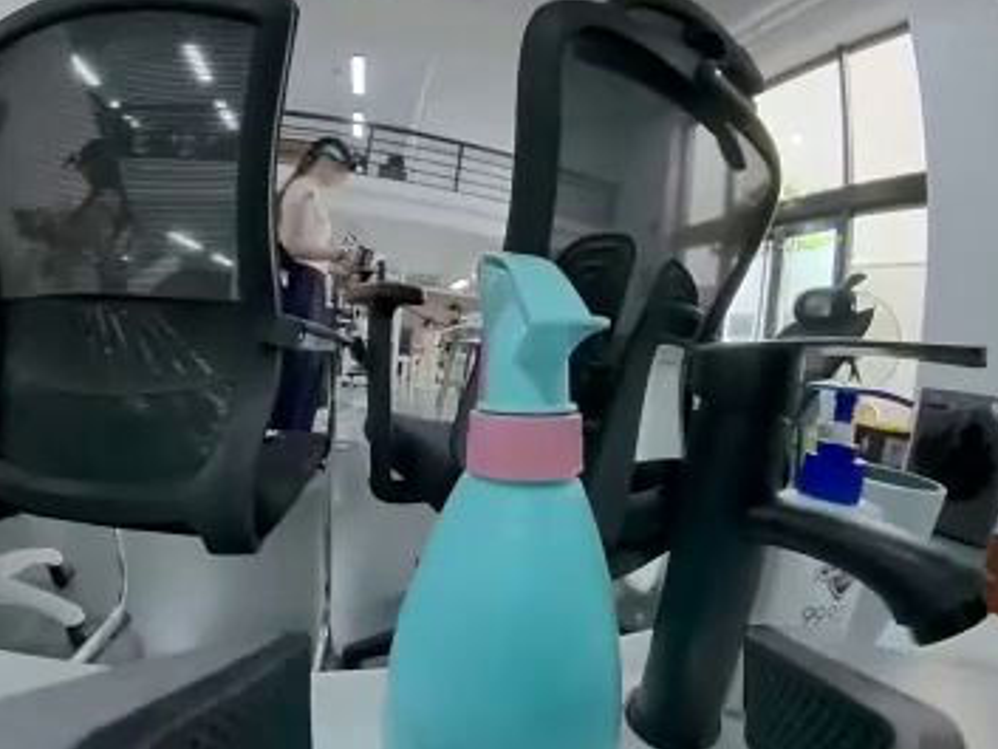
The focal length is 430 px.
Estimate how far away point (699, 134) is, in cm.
50.2
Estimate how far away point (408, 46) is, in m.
4.032
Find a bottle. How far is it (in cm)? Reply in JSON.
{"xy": [501, 682], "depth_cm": 9.4}
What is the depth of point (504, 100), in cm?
472.3
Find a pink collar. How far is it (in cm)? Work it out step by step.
Pixel: (530, 447)
Opposite edges: (467, 446), (580, 446)
Size in the image = 580 - 467 = 113 px
Real size ≈ 2.8 cm
Depth = focal length · real size / size in the image = 430 · 2.8 / 113 = 10.7 cm
